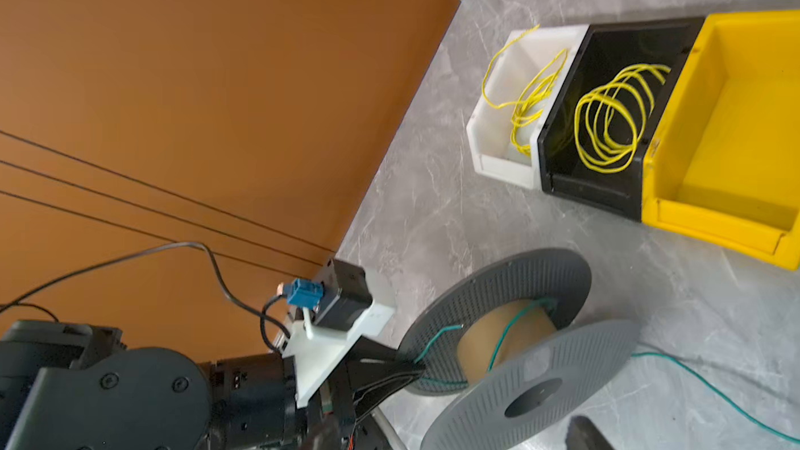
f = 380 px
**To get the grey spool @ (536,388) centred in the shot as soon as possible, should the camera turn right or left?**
Right

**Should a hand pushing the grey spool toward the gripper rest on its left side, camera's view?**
No

